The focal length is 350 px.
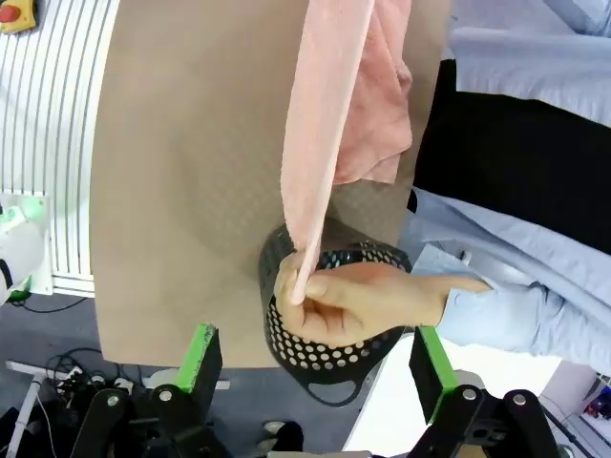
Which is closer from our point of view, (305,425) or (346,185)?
(346,185)

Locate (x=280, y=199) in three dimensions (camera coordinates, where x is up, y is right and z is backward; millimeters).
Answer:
(63, -49, -593)

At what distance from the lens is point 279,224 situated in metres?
0.611

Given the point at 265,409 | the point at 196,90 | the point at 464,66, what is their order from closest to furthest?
the point at 196,90 → the point at 464,66 → the point at 265,409

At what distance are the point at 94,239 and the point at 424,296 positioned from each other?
0.531 m

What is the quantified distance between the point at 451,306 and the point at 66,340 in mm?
1874

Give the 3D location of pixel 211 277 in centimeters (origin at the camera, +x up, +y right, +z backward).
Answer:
(-7.5, -17.7, -60.9)

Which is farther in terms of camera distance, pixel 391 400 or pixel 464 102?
pixel 391 400

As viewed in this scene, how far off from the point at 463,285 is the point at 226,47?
483mm

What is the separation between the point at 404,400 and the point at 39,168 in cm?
113.6

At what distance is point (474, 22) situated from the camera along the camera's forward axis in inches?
57.20

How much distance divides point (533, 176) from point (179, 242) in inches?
23.13

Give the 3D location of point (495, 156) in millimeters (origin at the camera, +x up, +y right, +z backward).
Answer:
(132, 307, -497)

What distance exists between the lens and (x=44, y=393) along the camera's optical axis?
4.517 ft

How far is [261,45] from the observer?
1.619 ft

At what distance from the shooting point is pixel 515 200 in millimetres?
463

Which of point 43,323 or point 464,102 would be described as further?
point 43,323

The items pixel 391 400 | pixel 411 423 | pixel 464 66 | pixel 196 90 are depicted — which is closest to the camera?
pixel 196 90

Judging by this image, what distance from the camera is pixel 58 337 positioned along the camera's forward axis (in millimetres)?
1432

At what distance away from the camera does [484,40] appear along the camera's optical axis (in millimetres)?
473

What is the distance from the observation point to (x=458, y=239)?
1.735 feet

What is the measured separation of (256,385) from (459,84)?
1778mm

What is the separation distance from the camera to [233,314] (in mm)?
649
